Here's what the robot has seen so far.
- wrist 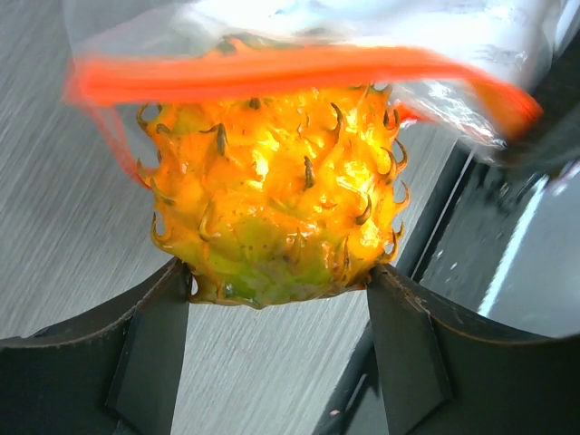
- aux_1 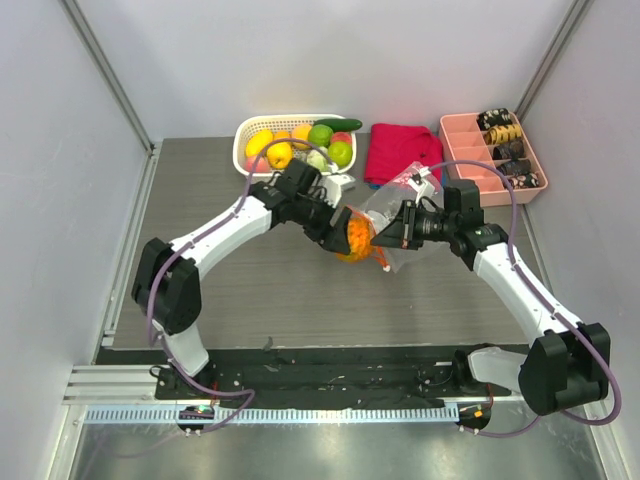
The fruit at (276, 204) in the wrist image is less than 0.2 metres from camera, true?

Yes.

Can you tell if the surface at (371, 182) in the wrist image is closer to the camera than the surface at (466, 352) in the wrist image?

No.

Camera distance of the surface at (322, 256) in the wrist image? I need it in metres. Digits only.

0.111

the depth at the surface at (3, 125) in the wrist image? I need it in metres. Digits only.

0.214

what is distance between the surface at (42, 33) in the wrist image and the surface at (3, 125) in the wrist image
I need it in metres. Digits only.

0.061

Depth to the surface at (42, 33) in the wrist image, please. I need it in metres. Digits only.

0.217

